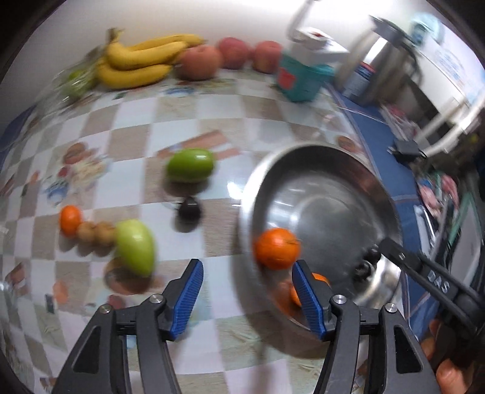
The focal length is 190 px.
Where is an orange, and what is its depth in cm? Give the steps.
Pixel: (276, 249)
Endpoints: (266, 266), (288, 230)
Size in the image = √((288 − 266)² + (266 − 230)²) = 42 px
Actual size ≈ 3.8 cm
Distance from the camera = focal length × actual size ÷ size in the image = 190 × 3.8 ÷ 42 = 17.2 cm
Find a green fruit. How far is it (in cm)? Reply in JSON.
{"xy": [191, 166], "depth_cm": 17.2}
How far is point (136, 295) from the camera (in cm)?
14.8
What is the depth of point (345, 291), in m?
0.190
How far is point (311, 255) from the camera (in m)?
0.197
